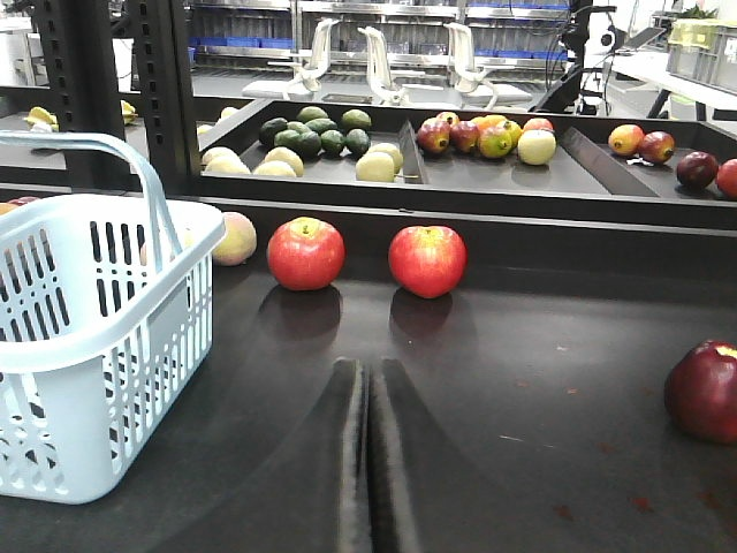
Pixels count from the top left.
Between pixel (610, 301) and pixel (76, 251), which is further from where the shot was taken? Pixel (610, 301).
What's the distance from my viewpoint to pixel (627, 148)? 138.8 cm.
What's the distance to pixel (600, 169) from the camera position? 124.2 cm.
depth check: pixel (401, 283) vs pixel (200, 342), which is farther Pixel (401, 283).
